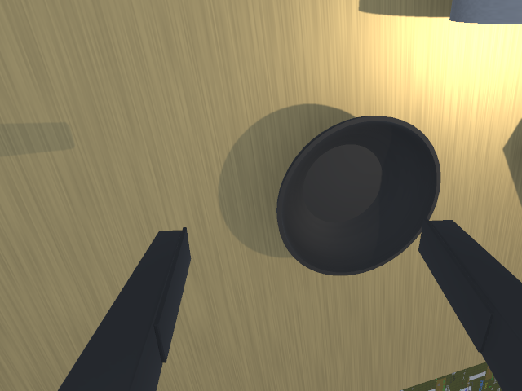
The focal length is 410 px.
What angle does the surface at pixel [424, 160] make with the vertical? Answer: 28 deg.
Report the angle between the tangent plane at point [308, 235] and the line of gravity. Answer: 47 deg.
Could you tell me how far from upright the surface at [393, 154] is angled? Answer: 50 deg.
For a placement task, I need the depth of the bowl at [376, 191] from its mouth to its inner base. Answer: 2.2cm.
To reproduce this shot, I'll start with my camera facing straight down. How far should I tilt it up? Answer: 29 deg.
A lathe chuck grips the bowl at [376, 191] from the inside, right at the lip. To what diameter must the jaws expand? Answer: 8.3cm.
